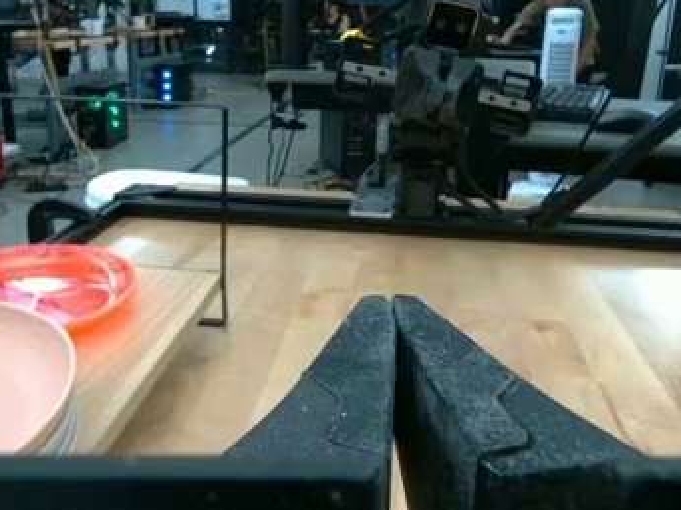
Distance of pixel (582, 34) from the lens in cm?

about 326.0 cm

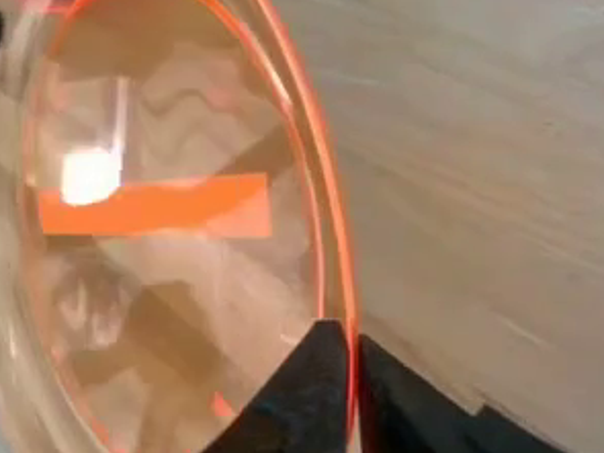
Distance of pixel (381, 148) from the lens in cm?

about 22.2 cm

